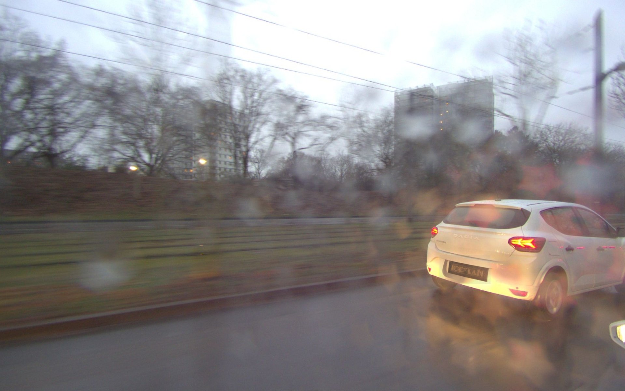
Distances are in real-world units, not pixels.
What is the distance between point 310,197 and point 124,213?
50.0ft

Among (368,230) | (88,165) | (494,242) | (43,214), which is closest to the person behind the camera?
(494,242)

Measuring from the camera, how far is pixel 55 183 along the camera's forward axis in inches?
855

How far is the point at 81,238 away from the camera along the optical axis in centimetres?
967

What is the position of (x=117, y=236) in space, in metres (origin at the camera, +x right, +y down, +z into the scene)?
(-6.38, 1.19, 10.36)

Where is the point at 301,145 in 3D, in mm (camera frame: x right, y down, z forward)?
(-1216, -4571, 29304)

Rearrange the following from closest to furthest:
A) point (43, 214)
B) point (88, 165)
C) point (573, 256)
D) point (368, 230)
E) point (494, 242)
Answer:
point (494, 242) < point (573, 256) < point (368, 230) < point (43, 214) < point (88, 165)

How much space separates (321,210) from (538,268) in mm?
24890

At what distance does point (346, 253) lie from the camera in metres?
7.74

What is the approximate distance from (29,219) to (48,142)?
40.9 feet

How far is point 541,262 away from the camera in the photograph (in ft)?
12.9

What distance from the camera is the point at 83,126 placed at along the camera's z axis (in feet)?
86.7

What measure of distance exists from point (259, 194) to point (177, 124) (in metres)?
12.0

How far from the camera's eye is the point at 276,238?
1026 centimetres

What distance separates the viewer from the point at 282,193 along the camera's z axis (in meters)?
29.5

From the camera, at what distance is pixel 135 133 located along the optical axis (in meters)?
21.2

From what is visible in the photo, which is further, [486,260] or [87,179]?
[87,179]

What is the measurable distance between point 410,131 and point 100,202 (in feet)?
68.9

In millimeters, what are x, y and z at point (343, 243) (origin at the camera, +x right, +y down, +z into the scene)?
(848, 1286, 9365)

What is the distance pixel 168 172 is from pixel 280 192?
1114 cm

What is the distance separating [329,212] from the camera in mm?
28073

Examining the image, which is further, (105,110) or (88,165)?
(88,165)

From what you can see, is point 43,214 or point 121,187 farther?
point 121,187
